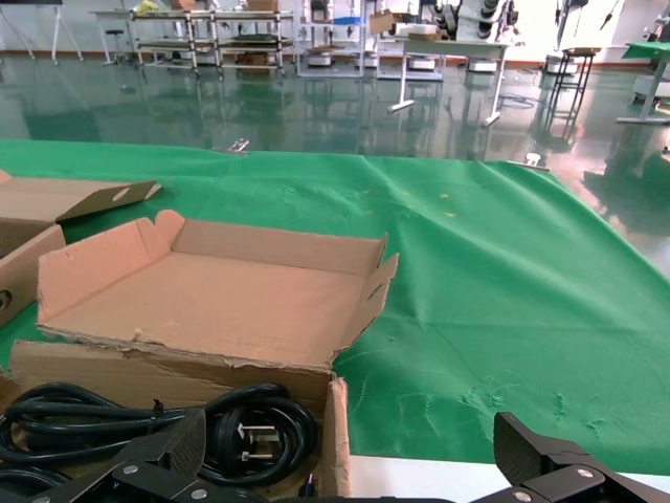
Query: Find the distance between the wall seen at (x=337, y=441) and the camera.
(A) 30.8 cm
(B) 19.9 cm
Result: (B) 19.9 cm
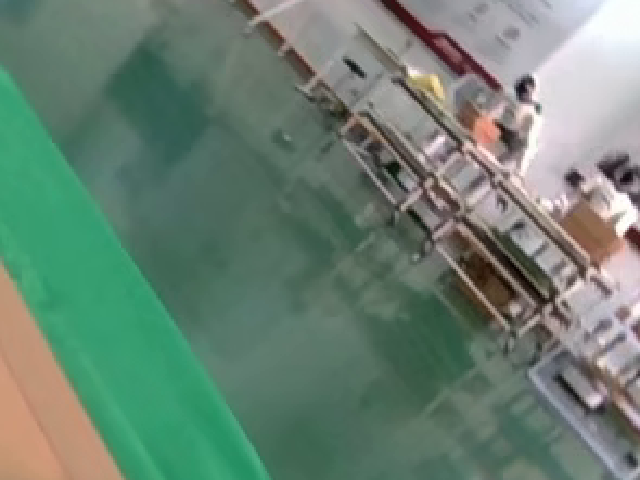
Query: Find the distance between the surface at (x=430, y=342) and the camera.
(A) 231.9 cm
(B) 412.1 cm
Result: (B) 412.1 cm
